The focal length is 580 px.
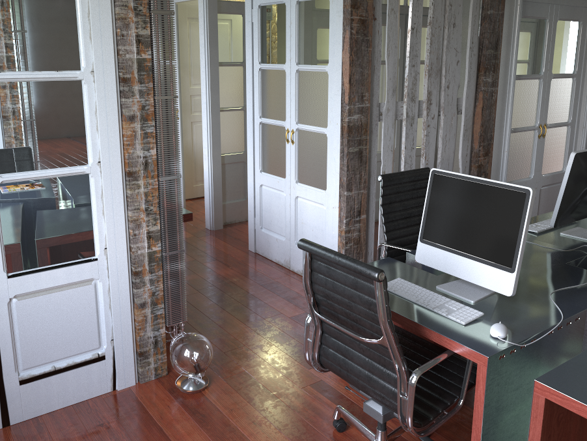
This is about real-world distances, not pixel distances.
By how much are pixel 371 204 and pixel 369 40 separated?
1.04m

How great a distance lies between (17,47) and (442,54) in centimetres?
263

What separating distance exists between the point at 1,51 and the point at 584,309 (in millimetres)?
2569

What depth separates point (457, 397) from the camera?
86.0 inches

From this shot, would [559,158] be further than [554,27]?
Yes

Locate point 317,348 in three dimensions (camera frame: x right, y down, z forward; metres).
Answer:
(0.10, 0.52, 2.36)

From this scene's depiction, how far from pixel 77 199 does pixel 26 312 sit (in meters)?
0.56

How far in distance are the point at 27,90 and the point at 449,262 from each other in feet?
6.35

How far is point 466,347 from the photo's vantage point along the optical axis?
197cm

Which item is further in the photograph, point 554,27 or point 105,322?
point 554,27

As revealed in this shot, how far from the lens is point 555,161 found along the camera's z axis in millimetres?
4976

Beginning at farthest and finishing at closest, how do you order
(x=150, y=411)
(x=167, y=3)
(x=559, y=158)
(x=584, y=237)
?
(x=559, y=158) → (x=584, y=237) → (x=150, y=411) → (x=167, y=3)

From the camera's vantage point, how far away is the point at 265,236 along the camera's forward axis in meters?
4.89

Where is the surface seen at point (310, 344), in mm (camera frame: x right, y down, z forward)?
(99, 741, 3495)

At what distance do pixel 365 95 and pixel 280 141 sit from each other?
120 centimetres

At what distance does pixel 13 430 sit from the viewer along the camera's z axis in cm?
272

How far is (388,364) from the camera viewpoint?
2061 mm

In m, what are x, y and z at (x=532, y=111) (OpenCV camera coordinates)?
(1.93, -0.88, 4.60)

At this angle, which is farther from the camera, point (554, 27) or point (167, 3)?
point (554, 27)

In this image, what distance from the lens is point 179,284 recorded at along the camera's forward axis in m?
3.05

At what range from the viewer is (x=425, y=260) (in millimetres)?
2502

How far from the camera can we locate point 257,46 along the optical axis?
4.52 m

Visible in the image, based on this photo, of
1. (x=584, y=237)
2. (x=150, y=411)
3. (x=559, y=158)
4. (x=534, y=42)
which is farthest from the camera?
(x=559, y=158)
